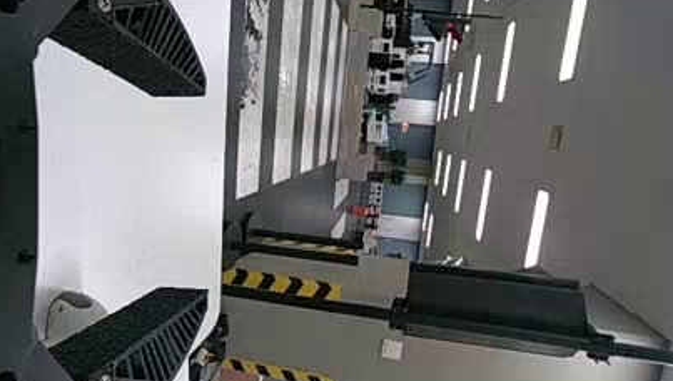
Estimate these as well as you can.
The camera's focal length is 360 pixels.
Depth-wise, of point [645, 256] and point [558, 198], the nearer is point [645, 256].
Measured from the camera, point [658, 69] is 2.36 meters away.
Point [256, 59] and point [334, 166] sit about 3.93 meters from each other.
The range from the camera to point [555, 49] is 4.04 meters.
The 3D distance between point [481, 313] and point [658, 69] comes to 2.19 meters.
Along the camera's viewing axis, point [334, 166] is 6.41 meters out.
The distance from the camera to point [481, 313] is 1.50 meters.
